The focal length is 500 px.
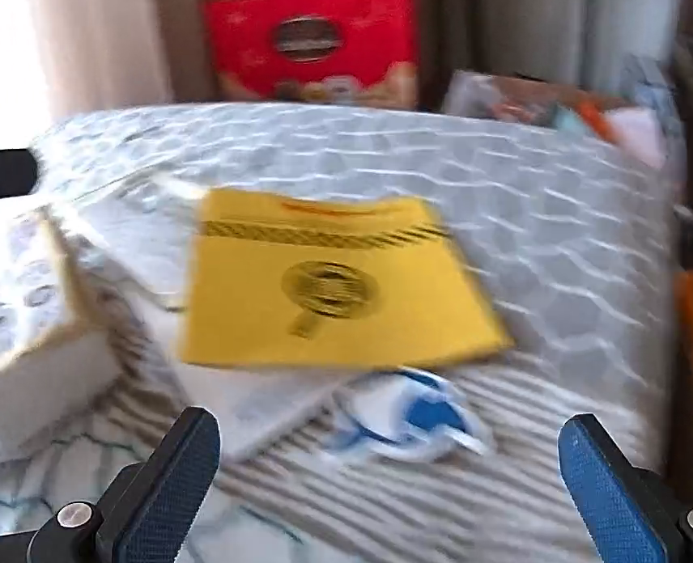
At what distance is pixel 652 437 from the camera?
0.16 meters

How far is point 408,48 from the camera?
2.240 feet

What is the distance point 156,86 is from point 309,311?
2.184ft

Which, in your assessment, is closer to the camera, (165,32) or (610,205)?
(610,205)

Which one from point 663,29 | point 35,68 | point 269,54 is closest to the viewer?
point 35,68

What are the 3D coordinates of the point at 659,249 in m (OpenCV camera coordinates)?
(0.179, -0.018, 0.246)

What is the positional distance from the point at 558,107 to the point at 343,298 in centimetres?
63.4

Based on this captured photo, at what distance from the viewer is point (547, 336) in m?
0.20

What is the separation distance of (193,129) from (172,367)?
0.874 ft

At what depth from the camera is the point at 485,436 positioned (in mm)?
163

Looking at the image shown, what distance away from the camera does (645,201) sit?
274 millimetres

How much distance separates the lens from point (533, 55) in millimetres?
984

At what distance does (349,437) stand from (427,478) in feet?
0.10

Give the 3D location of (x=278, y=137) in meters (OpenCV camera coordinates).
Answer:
(-0.053, -0.109, 0.366)

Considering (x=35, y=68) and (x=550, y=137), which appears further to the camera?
(x=35, y=68)

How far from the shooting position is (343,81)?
742 mm

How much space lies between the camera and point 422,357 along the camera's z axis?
188 millimetres

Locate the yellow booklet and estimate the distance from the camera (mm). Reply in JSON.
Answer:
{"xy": [331, 286], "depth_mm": 218}
